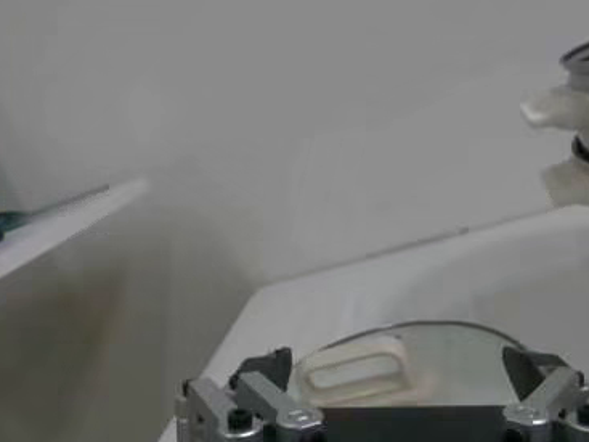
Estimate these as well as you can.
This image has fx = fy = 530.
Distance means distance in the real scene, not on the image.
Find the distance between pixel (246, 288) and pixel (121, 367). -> Roughly 27.1 cm.
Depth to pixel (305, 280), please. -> Roughly 76.5 cm.
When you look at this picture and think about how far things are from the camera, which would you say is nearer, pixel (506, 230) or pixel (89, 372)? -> Pixel (506, 230).
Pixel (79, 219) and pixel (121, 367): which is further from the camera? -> Pixel (121, 367).
